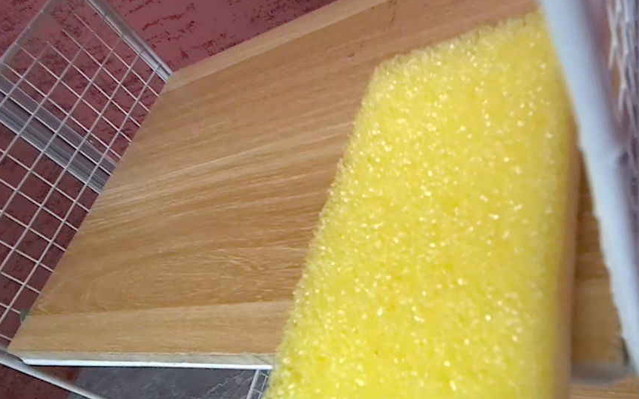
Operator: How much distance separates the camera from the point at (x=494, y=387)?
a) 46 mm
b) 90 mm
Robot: b)
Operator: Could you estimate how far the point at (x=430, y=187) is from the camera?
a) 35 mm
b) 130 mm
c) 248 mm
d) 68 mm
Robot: b)
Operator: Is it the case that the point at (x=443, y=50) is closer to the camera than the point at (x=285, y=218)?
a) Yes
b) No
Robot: a)
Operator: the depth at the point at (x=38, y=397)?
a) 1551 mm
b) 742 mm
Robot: b)
